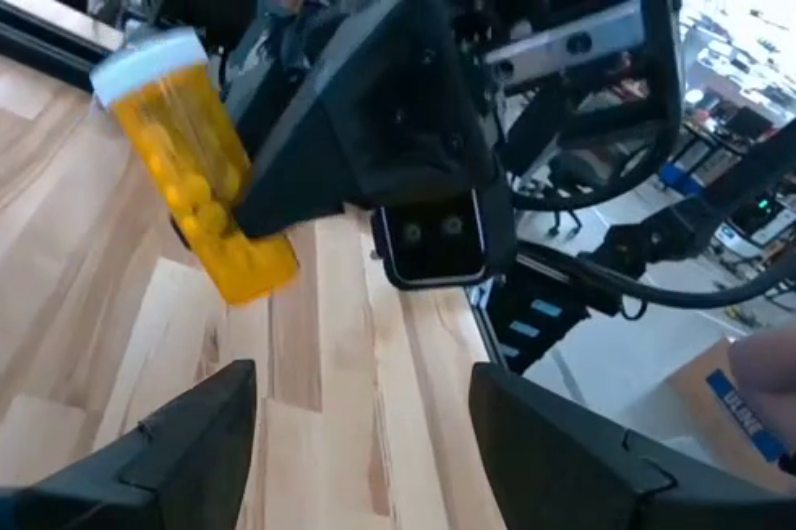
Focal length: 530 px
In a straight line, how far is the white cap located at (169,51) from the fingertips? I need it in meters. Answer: 0.085
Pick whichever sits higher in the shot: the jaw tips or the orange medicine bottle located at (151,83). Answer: the orange medicine bottle located at (151,83)
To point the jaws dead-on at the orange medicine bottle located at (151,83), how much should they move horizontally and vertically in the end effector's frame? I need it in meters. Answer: left 0.048 / up 0.060
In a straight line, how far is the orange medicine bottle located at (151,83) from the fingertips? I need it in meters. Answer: 0.082
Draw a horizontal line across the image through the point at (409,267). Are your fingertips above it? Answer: no
